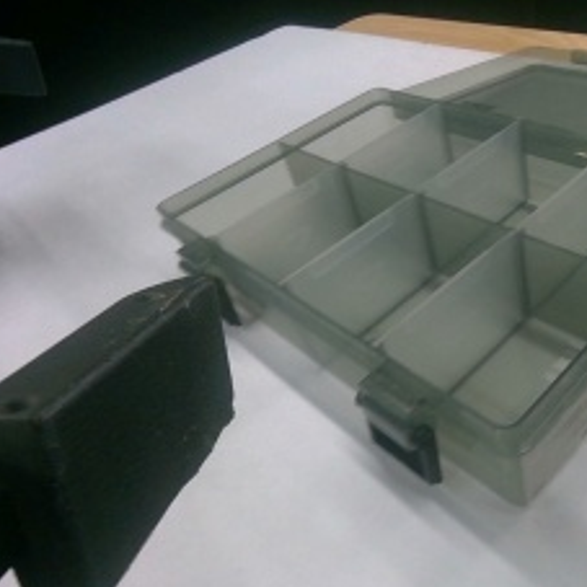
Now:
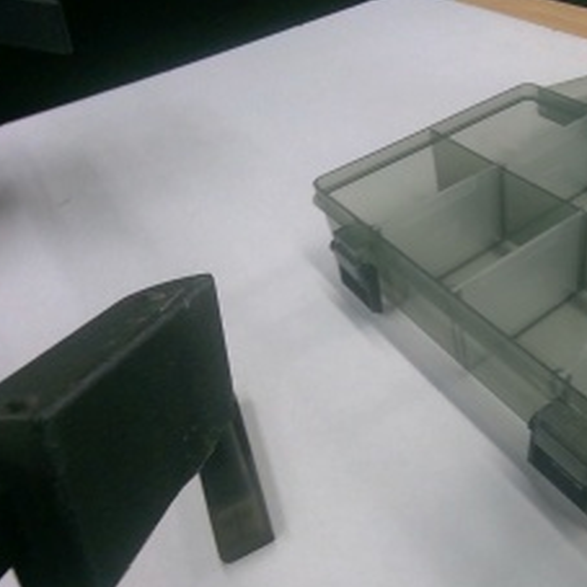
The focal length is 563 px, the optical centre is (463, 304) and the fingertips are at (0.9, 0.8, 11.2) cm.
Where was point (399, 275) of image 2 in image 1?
[244, 283]
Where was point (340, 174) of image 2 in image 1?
[185, 197]
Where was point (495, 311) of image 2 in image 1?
[337, 304]
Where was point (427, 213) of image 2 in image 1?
[271, 219]
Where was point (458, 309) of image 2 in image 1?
[286, 301]
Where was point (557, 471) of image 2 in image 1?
[392, 444]
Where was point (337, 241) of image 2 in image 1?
[183, 260]
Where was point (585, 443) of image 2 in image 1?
[400, 406]
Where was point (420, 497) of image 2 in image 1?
[270, 496]
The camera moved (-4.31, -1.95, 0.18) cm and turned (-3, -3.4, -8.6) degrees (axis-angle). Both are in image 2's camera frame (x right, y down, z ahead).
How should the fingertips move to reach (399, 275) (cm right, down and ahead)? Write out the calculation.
Same point in image 1: (244, 283)
Lens distortion: small
Corrected for the turn = (244, 283) rotated by (3, 3.4, 8.6) degrees = (288, 225)
Parallax in x = 288 - 399 = -111 px
Pixels from centre = 288 - 463 = -175 px
Depth = (focal length × move right - pixels from centre × move ahead) / parallax = (563 × (-4.31) - (-175) × 0.18) / (-111) = (-2426.53 - (-31.5)) / (-111) = -2395.03 / (-111) = 21.6 cm
Right of the camera = (x - centre x) × depth / focal length = (399 - 463) × 21.6 / 563 = -2.5 cm
Down from the camera = (y - centre y) × depth / focal length = (275 - 304) × 21.6 / 563 = -1.1 cm
From the fingertips = (right, down, depth) - fingertips = (-2.5, -1.1, 21.6) - (0.9, 0.8, 11.2) = (-3.4, -1.9, 10.4) cm
Between the fingers? no
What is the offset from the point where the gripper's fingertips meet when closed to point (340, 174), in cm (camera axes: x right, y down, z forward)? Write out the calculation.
Same point in image 1: (185, 197)
Lens distortion: small
Corrected for the turn = (185, 197) rotated by (3, 3.4, 8.6) degrees = (243, 132)
Parallax in x = 243 - 340 = -97 px
Pixels from centre = 243 - 463 = -220 px
Depth = (focal length × move right - pixels from centre × move ahead) / parallax = (563 × (-4.31) - (-220) × 0.18) / (-97) = (-2426.53 - (-39.6)) / (-97) = -2386.93 / (-97) = 24.6 cm
Right of the camera = (x - centre x) × depth / focal length = (340 - 463) × 24.6 / 563 = -5.4 cm
Down from the camera = (y - centre y) × depth / focal length = (174 - 304) × 24.6 / 563 = -5.7 cm
From the fingertips = (right, down, depth) - fingertips = (-5.4, -5.7, 24.6) - (0.9, 0.8, 11.2) = (-6.3, -6.5, 13.4) cm
Between the fingers? no
